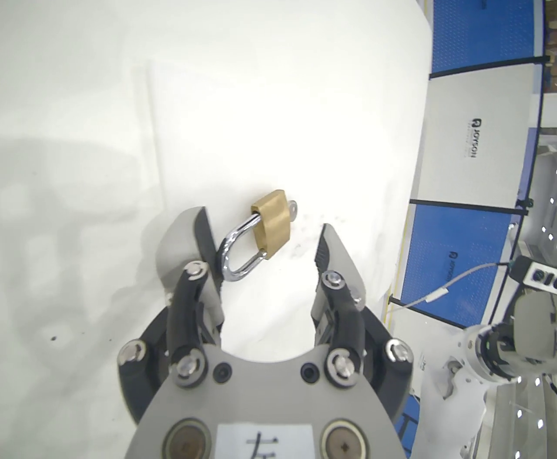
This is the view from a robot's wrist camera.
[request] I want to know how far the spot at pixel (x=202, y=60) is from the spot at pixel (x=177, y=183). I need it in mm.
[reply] My estimate is 69 millimeters.
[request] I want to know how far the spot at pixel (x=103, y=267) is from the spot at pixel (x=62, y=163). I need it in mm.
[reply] My estimate is 52 millimeters.
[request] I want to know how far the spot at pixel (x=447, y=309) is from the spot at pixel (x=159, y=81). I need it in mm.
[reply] My estimate is 3652 millimeters.
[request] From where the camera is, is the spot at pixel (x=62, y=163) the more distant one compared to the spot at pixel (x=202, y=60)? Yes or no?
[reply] No
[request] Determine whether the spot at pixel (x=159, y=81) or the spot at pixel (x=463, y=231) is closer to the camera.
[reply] Pretty sure it's the spot at pixel (x=159, y=81).
